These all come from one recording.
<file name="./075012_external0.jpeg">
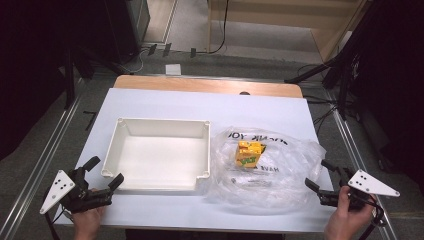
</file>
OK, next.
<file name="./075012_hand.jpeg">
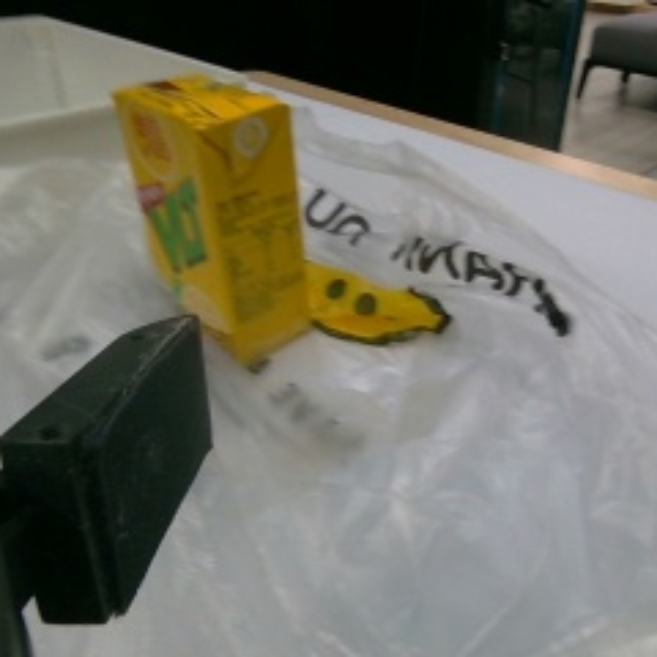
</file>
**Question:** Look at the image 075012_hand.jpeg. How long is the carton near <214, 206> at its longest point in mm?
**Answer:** 117 millimeters

